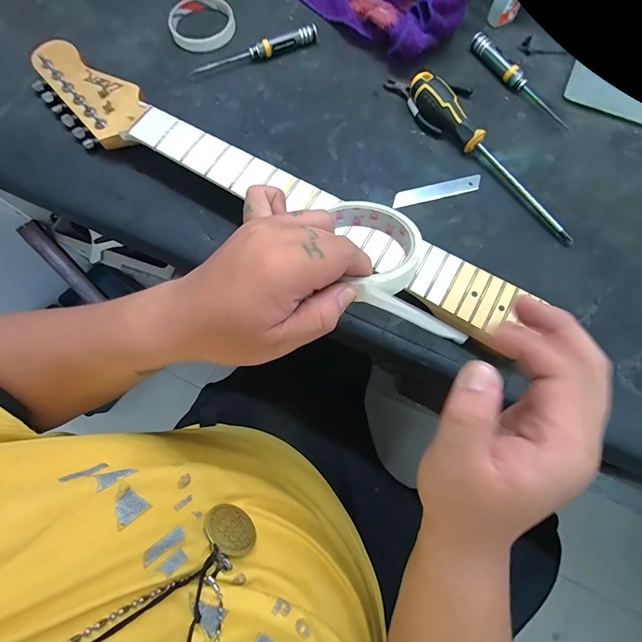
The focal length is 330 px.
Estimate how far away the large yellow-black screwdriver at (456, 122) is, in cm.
36.5
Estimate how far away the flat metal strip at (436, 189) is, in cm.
37.2
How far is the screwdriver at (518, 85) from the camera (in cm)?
39.8
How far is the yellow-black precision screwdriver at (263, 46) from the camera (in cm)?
42.3
